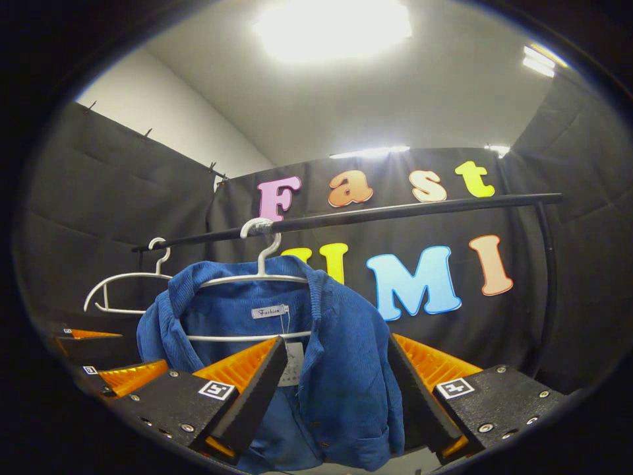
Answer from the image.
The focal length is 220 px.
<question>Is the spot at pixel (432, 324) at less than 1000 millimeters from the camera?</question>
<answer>yes</answer>
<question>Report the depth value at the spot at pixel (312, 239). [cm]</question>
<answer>98.1 centimeters</answer>
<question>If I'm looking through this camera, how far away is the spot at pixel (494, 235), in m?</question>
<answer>0.702 meters</answer>
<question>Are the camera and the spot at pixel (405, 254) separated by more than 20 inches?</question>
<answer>yes</answer>
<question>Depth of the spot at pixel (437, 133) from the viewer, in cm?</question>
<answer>201.5 centimeters</answer>
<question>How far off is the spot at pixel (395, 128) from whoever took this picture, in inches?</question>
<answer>82.5 inches</answer>
